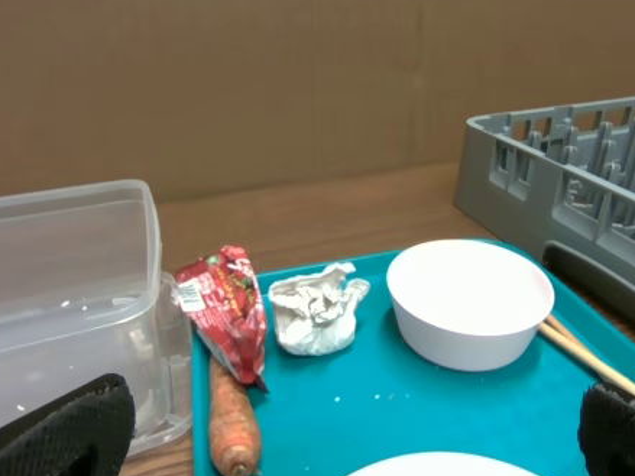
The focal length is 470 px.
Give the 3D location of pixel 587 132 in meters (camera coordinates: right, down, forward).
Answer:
(0.358, -0.140, 0.588)

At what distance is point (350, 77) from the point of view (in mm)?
598

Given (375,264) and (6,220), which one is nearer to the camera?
(6,220)

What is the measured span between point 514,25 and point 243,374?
58.8 centimetres

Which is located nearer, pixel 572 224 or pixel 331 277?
pixel 331 277

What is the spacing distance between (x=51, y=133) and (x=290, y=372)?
412mm

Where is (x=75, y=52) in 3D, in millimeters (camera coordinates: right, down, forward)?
(-255, -197, 517)

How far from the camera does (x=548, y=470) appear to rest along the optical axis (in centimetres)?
25.4

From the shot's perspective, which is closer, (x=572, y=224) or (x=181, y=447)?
(x=181, y=447)

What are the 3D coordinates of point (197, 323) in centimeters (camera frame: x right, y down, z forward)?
(-8.5, 6.1, 34.4)

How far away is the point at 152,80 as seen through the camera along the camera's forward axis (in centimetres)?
54.7

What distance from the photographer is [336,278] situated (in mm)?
347

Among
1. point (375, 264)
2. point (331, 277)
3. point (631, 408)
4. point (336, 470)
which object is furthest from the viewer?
point (375, 264)

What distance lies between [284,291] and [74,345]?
0.136 m

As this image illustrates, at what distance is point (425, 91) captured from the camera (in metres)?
0.634

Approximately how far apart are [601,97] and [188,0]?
2.053ft

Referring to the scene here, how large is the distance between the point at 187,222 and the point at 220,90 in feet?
0.529

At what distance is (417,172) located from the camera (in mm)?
663

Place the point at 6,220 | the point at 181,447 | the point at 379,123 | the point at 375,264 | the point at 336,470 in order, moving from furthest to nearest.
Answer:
the point at 379,123, the point at 375,264, the point at 6,220, the point at 181,447, the point at 336,470

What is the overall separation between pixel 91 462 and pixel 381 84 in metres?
0.592

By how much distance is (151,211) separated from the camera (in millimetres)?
342

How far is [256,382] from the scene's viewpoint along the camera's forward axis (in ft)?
1.005

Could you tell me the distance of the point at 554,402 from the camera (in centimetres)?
29.4
